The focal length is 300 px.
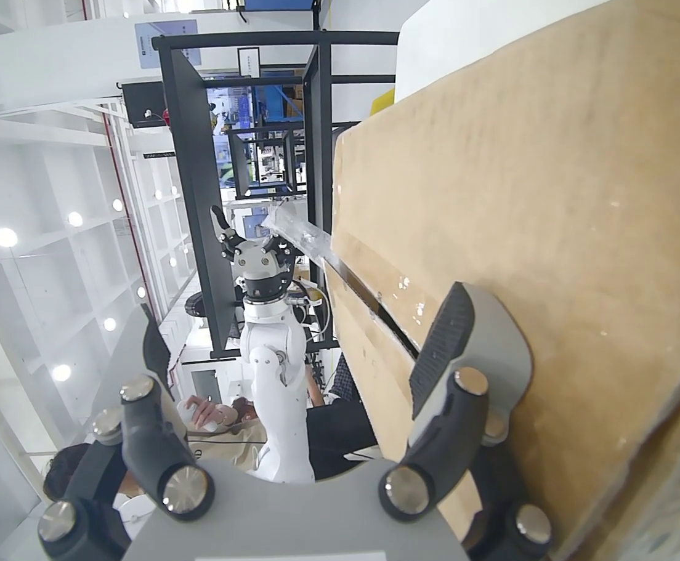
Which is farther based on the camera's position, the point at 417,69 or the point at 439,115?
the point at 417,69

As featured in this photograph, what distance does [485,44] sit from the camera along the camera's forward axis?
11.82 inches

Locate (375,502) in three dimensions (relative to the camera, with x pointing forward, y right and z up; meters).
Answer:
(0.059, 0.007, -0.043)

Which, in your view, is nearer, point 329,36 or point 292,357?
point 292,357

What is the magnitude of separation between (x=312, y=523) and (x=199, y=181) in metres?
0.798

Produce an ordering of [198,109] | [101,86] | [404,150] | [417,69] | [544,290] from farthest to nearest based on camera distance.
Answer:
[101,86]
[198,109]
[417,69]
[404,150]
[544,290]

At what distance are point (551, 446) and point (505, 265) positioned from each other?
5.0cm

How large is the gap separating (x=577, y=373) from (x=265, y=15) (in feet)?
14.370

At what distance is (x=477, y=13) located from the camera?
0.305 m

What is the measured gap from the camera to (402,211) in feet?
0.519

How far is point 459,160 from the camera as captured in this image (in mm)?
112

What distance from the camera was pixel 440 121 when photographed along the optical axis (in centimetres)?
12.0

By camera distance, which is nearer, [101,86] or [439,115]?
[439,115]

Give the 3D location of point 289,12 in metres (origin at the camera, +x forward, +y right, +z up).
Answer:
(3.112, -0.567, 3.089)

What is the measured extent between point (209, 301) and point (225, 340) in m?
0.149

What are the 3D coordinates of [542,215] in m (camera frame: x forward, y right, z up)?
(0.085, 0.056, 0.018)

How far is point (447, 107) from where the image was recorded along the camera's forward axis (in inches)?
4.57

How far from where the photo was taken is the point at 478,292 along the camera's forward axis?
0.094 meters

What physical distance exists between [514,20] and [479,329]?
1.092ft

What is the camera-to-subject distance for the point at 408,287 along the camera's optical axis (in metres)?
0.156

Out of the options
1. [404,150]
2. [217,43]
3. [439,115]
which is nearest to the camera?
[439,115]

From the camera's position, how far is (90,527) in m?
0.054
